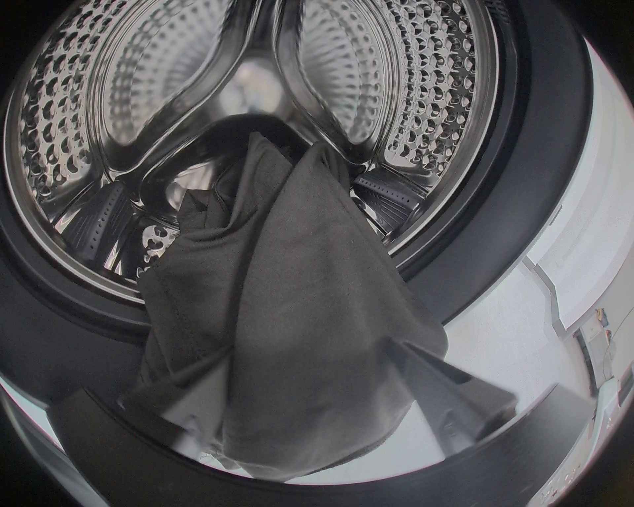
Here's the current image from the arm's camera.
> Work out how far point (446, 216) is from point (357, 96). In centimeters, please. Leave out the unit.
27.4
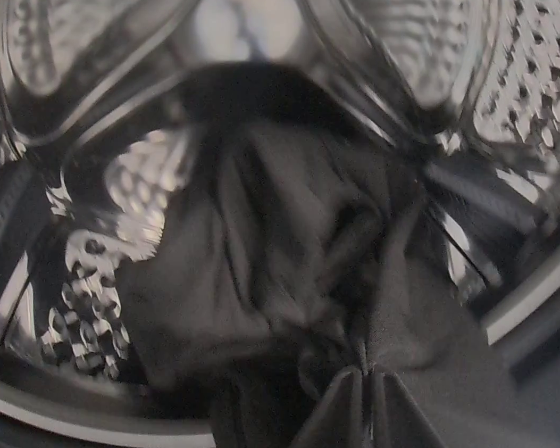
> Work out how far point (228, 47) is from point (143, 131). In centimeters, please. Leave out the unit.
10.0
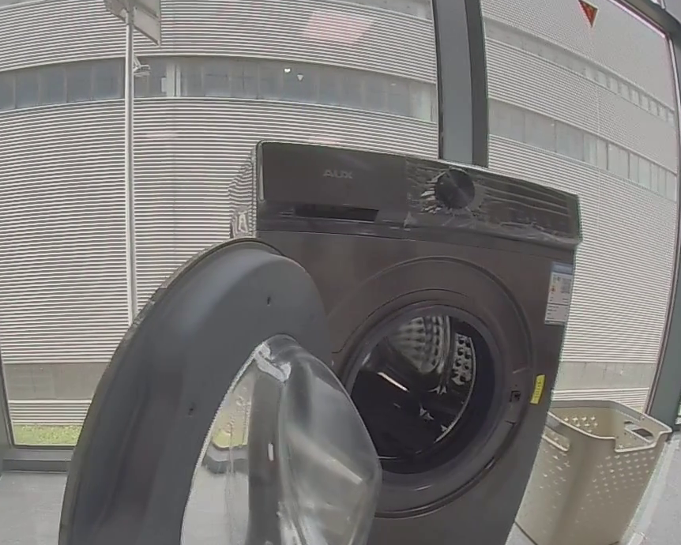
> Work out how far the open door at (204, 487) is from the washing machine at (423, 373). In centimeters, please. Leave out the unit.
61.0
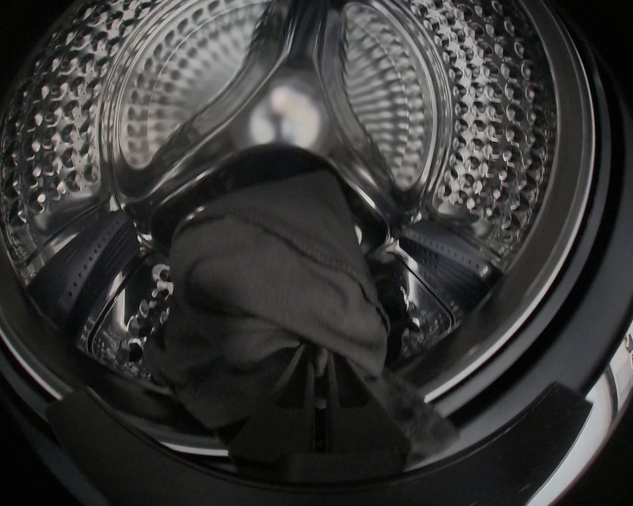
> Work out how far point (218, 129) is from point (385, 137). In centimeters, please. Leave out the unit.
20.0
